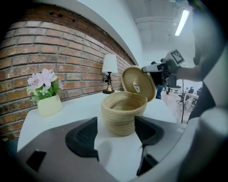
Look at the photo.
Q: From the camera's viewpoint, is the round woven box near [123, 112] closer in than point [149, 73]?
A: Yes
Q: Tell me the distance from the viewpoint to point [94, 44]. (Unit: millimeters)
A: 398 mm
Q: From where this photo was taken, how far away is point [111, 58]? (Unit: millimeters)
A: 454 mm
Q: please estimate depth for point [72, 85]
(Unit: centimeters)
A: 33.6 cm
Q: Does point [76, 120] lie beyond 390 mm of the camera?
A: No
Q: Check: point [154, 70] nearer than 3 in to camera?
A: No
